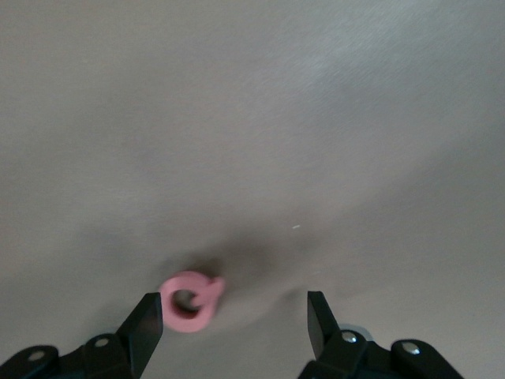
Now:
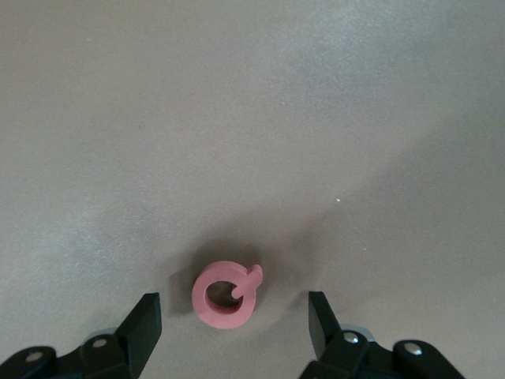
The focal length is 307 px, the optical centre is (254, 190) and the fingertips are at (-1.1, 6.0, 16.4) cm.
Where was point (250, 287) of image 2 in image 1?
[210, 296]
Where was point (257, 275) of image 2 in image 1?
[217, 287]
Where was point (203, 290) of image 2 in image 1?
[167, 297]
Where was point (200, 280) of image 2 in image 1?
[165, 287]
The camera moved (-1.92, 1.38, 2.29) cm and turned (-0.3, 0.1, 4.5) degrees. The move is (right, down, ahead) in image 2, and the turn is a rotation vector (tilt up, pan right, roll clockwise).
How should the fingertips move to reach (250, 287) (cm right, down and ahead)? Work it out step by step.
Same point in image 1: (210, 296)
Lens distortion: small
Corrected for the turn = (210, 296) rotated by (0.3, -0.1, -4.5) degrees = (218, 297)
Disparity in x = 218 − 250 = -32 px
Pixels from centre = 218 − 254 = -36 px
Depth = (focal length × move right − pixels from centre × move ahead) ÷ disparity = (307 × (-1.92) − (-36) × 2.29) ÷ (-32) = (-589.44 − (-82.44)) ÷ (-32) = -507 ÷ (-32) = 15.8 cm
Right of the camera = (x − centre x) × depth ÷ focal length = (250 − 254) × 15.8 ÷ 307 = -0.2 cm
Down from the camera = (y − centre y) × depth ÷ focal length = (287 − 190) × 15.8 ÷ 307 = 5.0 cm
Offset = (right, down, depth) − fingertips = (-0.2, 5.0, 15.8) − (-1.1, 6.0, 16.4) = (0.9, -1.0, -0.6) cm
Between the fingers? maybe
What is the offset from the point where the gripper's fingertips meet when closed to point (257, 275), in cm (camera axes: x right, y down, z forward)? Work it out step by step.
Same point in image 1: (217, 287)
Lens distortion: small
Corrected for the turn = (217, 287) rotated by (0.3, -0.1, -4.5) degrees = (224, 288)
Disparity in x = 224 − 257 = -33 px
Pixels from centre = 224 − 254 = -30 px
Depth = (focal length × move right − pixels from centre × move ahead) ÷ disparity = (307 × (-1.92) − (-30) × 2.29) ÷ (-33) = (-589.44 − (-68.7)) ÷ (-33) = -520.74 ÷ (-33) = 15.8 cm
Right of the camera = (x − centre x) × depth ÷ focal length = (257 − 254) × 15.8 ÷ 307 = 0.2 cm
Down from the camera = (y − centre y) × depth ÷ focal length = (275 − 190) × 15.8 ÷ 307 = 4.4 cm
Offset = (right, down, depth) − fingertips = (0.2, 4.4, 15.8) − (-1.1, 6.0, 16.4) = (1.3, -1.6, -0.6) cm
Between the fingers? maybe
